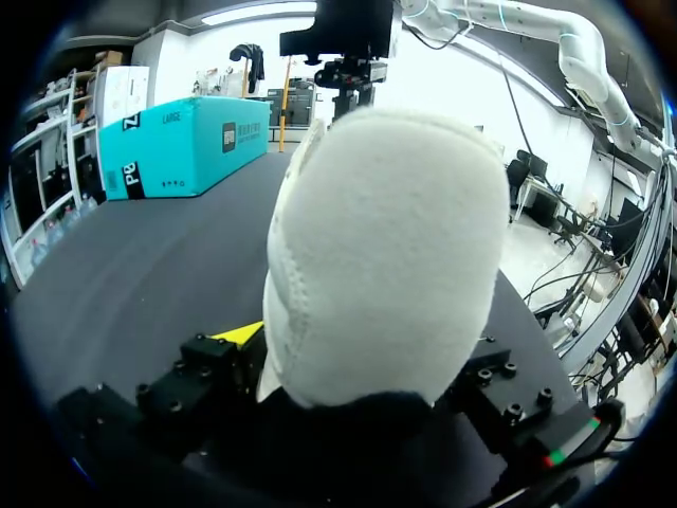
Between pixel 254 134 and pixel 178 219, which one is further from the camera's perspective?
pixel 254 134

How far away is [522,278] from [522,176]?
153.8 cm

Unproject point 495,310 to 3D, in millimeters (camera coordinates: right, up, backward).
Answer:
(137, -56, -162)

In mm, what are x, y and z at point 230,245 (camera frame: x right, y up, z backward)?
(-109, 4, -195)

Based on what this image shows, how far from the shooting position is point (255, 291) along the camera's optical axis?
152 millimetres

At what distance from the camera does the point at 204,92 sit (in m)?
2.178

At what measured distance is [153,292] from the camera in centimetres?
12.7

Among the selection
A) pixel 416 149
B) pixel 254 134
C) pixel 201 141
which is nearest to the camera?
pixel 416 149

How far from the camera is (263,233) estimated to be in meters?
0.220

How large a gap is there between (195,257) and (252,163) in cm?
38.0

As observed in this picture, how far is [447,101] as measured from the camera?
93.38 inches

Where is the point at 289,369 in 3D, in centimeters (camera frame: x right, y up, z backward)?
(-1.6, -3.5, -5.7)

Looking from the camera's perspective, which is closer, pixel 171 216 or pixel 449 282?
pixel 449 282

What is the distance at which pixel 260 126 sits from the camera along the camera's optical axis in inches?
19.66

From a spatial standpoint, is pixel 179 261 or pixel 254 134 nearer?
pixel 179 261

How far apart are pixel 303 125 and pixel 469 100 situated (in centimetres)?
240.8

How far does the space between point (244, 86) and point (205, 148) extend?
2.459 m

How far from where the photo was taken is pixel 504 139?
2542mm

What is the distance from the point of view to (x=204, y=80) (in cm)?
207.4

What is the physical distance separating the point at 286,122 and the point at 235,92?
91.6cm

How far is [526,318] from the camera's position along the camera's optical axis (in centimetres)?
15.4

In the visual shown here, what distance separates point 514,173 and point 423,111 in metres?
3.155

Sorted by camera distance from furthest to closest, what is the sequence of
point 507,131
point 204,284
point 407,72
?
1. point 507,131
2. point 407,72
3. point 204,284
